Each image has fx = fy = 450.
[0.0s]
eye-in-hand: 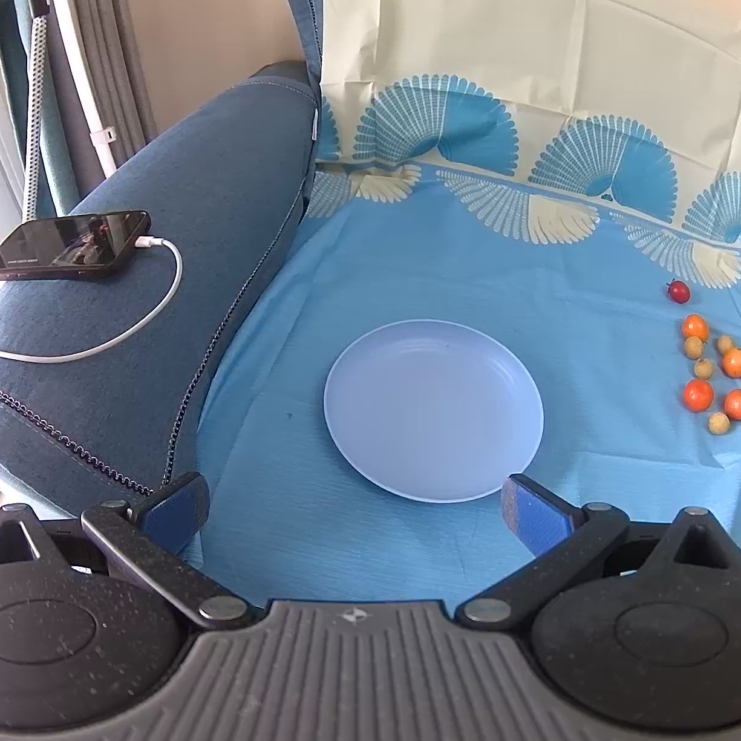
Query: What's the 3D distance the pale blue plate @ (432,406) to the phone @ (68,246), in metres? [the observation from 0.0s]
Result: roughly 0.347 m
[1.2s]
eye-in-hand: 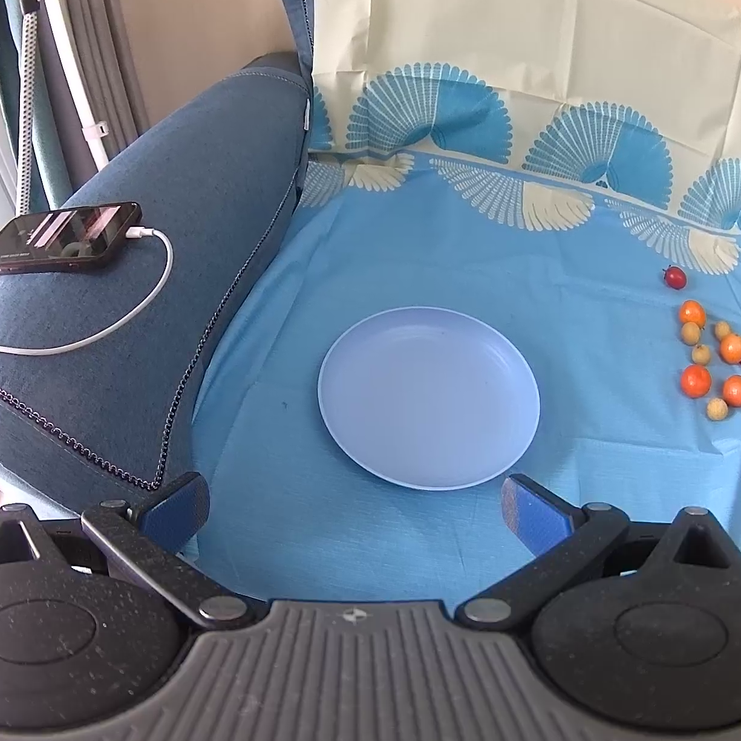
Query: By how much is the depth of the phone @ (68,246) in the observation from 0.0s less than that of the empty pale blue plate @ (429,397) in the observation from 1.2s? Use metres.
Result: 0.101 m
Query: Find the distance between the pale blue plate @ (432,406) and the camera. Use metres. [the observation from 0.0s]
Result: roughly 0.407 m
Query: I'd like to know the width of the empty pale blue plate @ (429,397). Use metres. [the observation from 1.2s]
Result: roughly 0.198 m
